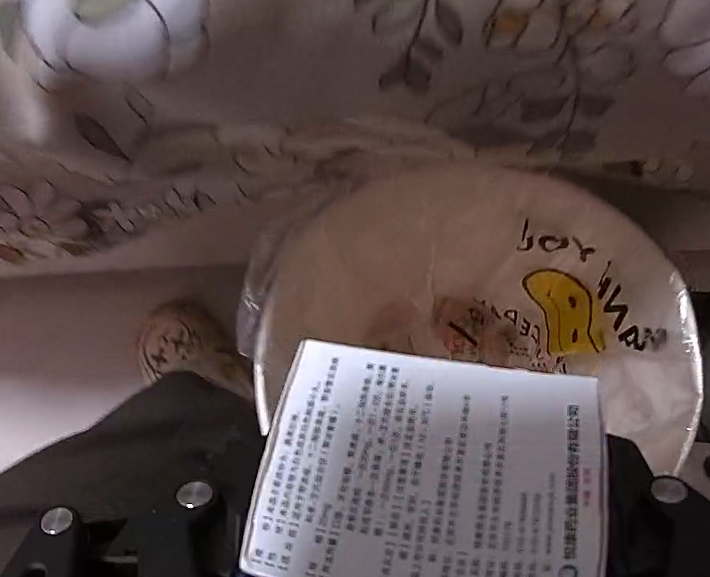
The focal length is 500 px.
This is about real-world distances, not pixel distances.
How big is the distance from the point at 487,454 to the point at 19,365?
2.218ft

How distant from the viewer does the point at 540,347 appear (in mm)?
411

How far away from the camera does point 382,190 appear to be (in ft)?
0.84

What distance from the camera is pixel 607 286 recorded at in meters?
0.30

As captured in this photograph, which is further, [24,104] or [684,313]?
[684,313]

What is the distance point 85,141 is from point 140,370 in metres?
0.46

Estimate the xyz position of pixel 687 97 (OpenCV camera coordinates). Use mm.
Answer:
(94, -56, 110)

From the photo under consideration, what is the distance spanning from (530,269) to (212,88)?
29.4cm

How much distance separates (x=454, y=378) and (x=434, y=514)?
23 millimetres

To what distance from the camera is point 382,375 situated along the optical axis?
0.267ft

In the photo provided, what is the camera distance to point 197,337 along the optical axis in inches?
19.97

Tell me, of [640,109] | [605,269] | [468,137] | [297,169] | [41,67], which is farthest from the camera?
[605,269]

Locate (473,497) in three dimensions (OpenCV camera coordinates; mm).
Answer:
(17, 31, 67)

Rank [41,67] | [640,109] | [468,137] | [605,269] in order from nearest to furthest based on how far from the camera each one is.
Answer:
1. [41,67]
2. [640,109]
3. [468,137]
4. [605,269]

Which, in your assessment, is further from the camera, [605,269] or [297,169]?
[605,269]

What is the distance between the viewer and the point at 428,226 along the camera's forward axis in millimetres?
303

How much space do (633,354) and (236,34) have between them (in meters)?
0.30

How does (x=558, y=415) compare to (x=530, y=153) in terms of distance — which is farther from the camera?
(x=530, y=153)

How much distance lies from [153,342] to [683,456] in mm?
496

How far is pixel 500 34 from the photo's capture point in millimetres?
98

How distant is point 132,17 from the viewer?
0.09m

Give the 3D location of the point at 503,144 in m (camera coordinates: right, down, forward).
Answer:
(0.048, -0.047, 0.151)

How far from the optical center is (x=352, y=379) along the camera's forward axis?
0.08m
